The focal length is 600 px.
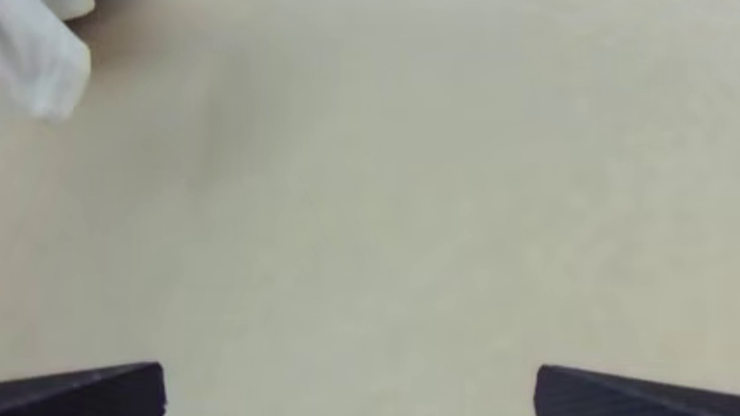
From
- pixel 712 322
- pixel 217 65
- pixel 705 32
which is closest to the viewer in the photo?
pixel 712 322

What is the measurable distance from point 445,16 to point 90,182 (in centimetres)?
27.5

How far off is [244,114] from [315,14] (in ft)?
0.33

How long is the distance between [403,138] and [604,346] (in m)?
0.16

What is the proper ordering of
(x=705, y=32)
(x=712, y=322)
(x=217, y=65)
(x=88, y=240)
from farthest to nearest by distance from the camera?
(x=217, y=65) → (x=88, y=240) → (x=705, y=32) → (x=712, y=322)

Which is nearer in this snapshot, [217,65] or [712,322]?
[712,322]

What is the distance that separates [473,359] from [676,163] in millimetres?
148

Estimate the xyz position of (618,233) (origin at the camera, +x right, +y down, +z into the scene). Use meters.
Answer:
(0.120, 0.012, 0.274)

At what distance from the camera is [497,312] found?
0.888ft

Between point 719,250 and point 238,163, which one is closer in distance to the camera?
point 719,250

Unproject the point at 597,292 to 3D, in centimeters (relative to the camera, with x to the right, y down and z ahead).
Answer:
(10.5, 3.8, 26.2)

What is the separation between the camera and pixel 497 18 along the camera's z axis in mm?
376

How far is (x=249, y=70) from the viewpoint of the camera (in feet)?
1.36

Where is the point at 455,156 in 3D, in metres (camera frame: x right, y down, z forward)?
(0.047, -0.028, 0.325)

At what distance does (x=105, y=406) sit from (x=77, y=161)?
38.7cm

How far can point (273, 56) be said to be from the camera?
1.361 feet

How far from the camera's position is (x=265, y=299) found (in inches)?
12.12

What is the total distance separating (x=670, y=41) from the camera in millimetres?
328

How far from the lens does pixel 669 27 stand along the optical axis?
1.096 ft

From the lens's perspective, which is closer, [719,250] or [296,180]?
[719,250]

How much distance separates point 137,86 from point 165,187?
121 mm

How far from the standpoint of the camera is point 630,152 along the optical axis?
29.6 centimetres

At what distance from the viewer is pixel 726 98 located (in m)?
0.30
